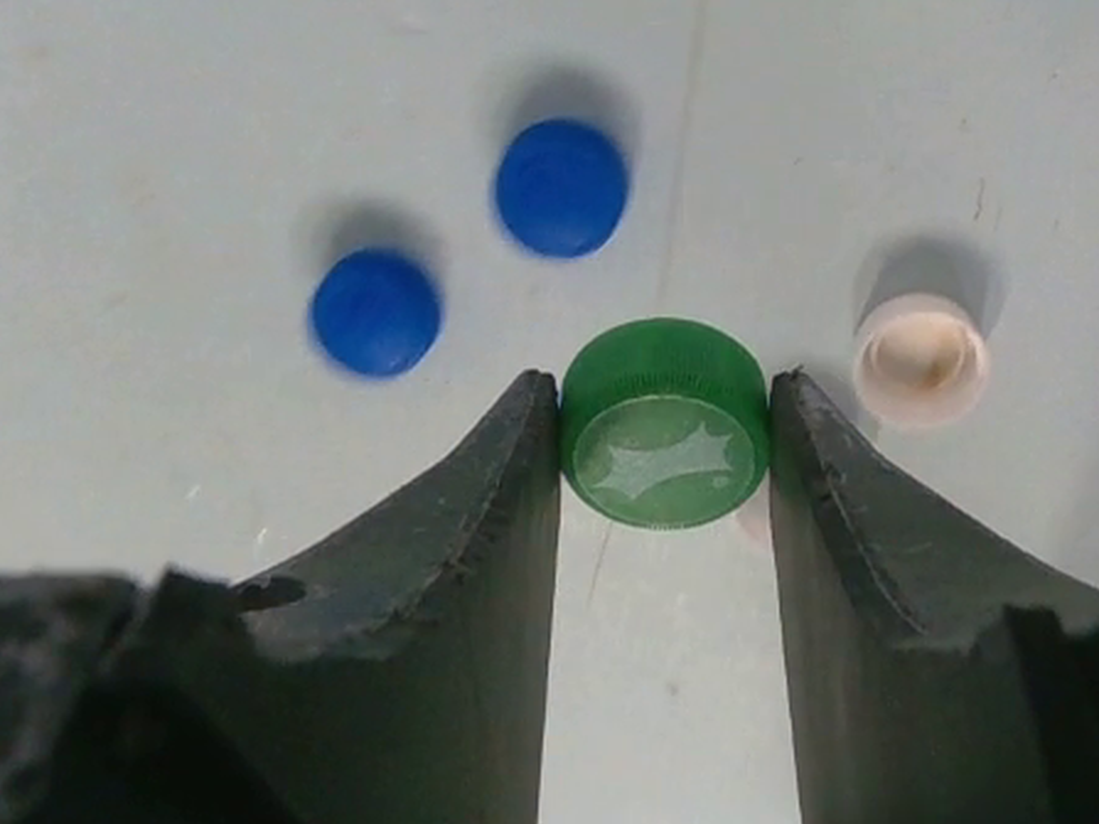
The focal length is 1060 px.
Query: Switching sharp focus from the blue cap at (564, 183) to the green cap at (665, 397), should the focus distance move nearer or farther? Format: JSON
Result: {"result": "nearer"}
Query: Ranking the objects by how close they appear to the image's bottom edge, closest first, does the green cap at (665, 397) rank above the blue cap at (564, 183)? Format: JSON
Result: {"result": "yes"}
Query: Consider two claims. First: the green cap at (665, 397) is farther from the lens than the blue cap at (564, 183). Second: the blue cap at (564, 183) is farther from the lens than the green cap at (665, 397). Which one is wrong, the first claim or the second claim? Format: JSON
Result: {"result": "the first claim"}
